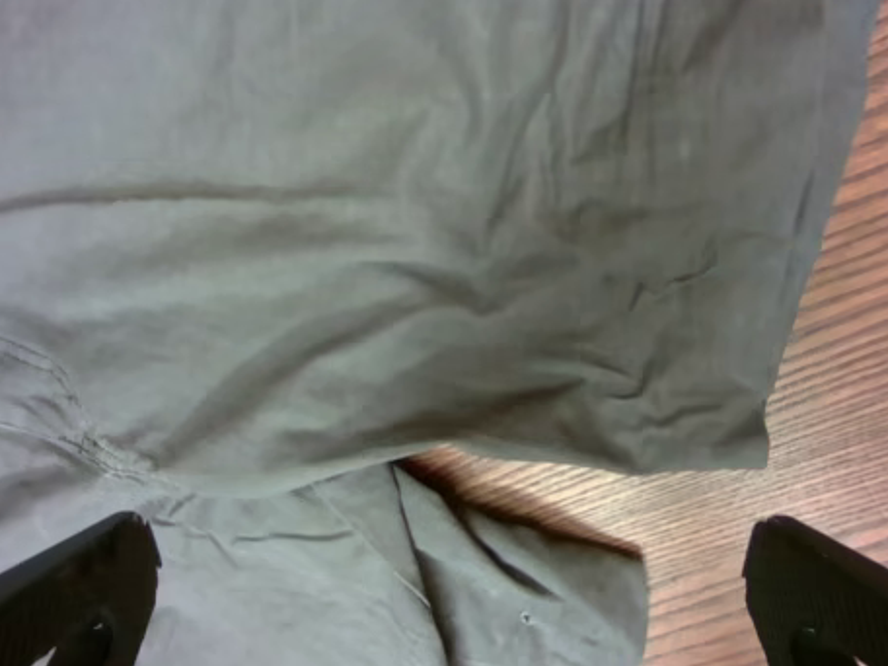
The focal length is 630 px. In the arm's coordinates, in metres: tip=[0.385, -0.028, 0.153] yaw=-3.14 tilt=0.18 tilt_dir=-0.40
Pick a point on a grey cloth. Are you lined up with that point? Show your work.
Grey cloth: pixel (285, 224)
Going straight down, the gripper lands at: (522, 265)
Offset right in the picture ~ -0.094 m
Offset up in the picture ~ 0.012 m
Picture right, in the arm's axes = (cos(yaw), sin(yaw)) = (cos(-3.14), sin(-3.14)) = (-1.000, -0.002)
Picture up, in the arm's axes = (-sin(yaw), cos(yaw)) = (0.002, -1.000)
Move = offset right * picture right + offset up * picture up = -0.094 * (-1.000, -0.002) + 0.012 * (0.002, -1.000) = (0.094, -0.012) m
New position = tip + move = (0.385, -0.028) + (0.094, -0.012) = (0.479, -0.040) m
Distance to move = sqrt(0.094**2 + (-0.012)**2) = 0.095 m
Lined up (within 0.02 m)? 0.095 >= 0.02, so no
